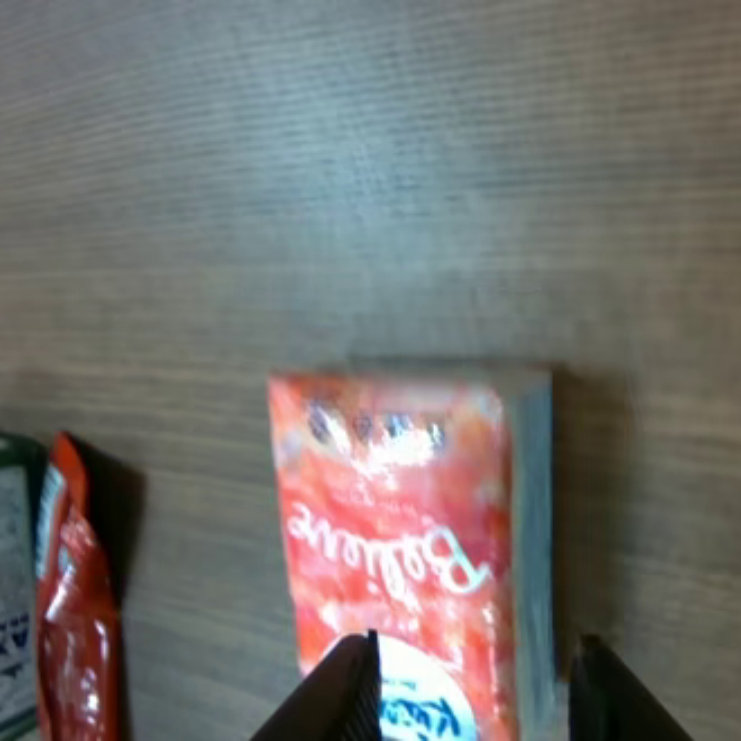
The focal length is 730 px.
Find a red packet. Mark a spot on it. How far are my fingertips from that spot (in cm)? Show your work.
Where the fingertips would meet: at (472, 669), depth: about 9.5 cm
Red packet: at (414, 452), depth: about 12.2 cm
Ahead = object depth - fingertip depth = 12.2 - 9.5 = 2.7 cm
Right of the fingertips: about -1.0 cm
Down from the fingertips: about -2.6 cm
Straight-line distance = sqrt(ahead^2 + right^2 + down^2) = sqrt(2.7^2 + (-1.0)^2 + (-2.6)^2) = 3.9 cm
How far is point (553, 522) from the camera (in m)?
0.150
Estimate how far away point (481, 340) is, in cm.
14.9
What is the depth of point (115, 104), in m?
0.181
